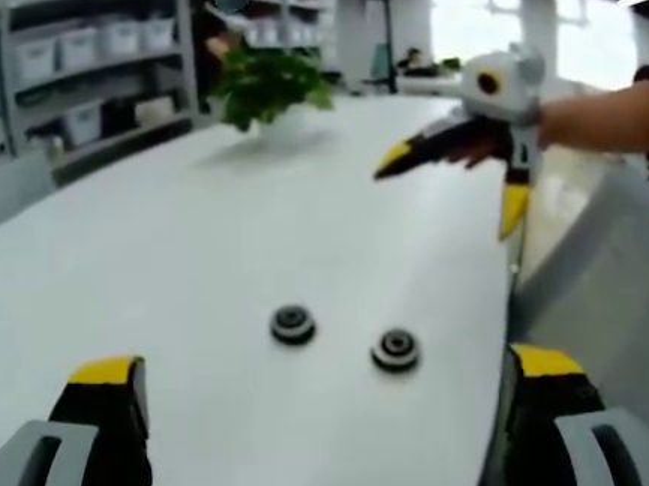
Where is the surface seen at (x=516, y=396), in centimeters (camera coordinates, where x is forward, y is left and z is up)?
(7.5, -5.6, -4.7)

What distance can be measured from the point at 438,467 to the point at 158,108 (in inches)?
103.34

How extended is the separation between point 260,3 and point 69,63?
2136 mm

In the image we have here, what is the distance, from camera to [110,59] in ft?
4.708

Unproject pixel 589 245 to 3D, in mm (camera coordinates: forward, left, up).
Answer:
(218, -241, -10)

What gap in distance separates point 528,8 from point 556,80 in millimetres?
1120

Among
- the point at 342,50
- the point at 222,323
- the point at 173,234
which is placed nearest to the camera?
the point at 222,323

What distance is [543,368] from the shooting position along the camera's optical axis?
0.271 feet

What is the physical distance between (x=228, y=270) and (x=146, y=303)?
0.384 feet

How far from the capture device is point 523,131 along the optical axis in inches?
9.67

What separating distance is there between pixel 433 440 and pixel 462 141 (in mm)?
272

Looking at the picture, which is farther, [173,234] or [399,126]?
[399,126]

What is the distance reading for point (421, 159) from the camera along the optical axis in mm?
296

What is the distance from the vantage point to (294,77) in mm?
713

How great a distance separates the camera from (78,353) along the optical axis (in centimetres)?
27.0

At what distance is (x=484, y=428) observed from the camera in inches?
7.91

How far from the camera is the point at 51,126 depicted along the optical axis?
1.608 m

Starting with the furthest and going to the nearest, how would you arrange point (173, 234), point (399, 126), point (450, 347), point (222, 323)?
point (399, 126)
point (173, 234)
point (222, 323)
point (450, 347)

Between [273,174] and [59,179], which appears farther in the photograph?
[59,179]

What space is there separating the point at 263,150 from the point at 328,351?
69.1cm

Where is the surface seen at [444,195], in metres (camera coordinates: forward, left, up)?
(0.545, -0.217, 0.082)

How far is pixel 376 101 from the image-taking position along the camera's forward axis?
1.523 meters

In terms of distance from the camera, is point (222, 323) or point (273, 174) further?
point (273, 174)
